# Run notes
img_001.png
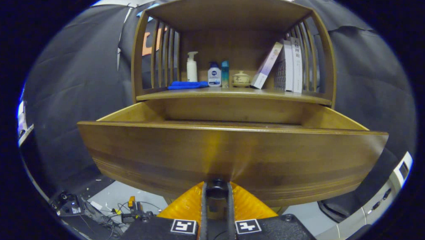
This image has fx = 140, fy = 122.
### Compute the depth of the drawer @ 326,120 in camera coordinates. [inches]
Approx. 9.2 inches

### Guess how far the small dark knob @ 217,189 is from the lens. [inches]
Approx. 4.3 inches

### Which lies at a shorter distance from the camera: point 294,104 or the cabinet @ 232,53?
Point 294,104

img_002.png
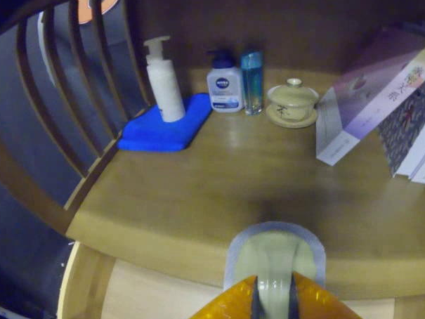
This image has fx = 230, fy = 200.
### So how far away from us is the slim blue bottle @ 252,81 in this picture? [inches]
Approx. 13.8 inches

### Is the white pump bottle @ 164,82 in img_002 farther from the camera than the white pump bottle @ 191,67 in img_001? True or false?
False

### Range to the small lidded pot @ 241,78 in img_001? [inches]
Approx. 20.8 inches

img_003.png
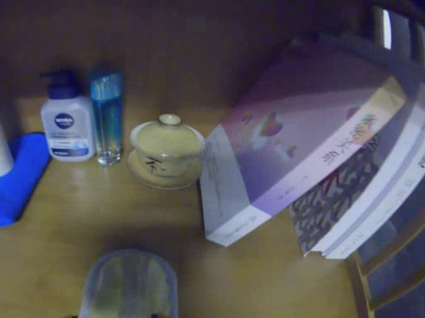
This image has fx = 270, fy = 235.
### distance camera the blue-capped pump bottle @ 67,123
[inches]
Approx. 10.4 inches

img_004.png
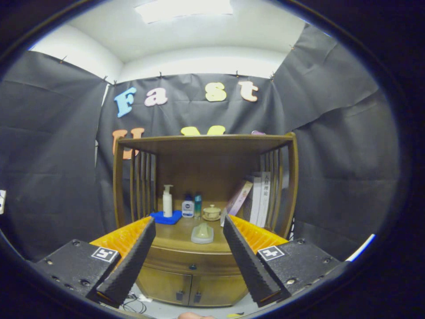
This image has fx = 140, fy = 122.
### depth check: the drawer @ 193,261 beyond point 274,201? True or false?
False

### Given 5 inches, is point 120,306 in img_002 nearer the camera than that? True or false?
False

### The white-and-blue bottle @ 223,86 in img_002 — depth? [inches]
Approx. 14.7 inches

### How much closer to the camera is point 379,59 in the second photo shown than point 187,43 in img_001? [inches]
15.1 inches

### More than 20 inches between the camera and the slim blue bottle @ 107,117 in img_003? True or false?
False

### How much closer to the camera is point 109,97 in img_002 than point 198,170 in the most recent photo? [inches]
13.6 inches

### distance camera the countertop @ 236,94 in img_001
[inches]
Approx. 11.7 inches

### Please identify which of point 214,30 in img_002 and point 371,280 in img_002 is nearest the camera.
Point 371,280 in img_002

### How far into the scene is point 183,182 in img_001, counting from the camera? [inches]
Approx. 5.4 inches

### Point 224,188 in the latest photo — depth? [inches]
Approx. 27.3 inches

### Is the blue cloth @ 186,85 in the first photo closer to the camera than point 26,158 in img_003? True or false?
False

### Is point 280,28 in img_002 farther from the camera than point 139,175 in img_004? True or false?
False

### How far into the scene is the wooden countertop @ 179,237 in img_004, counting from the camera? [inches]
Approx. 16.9 inches

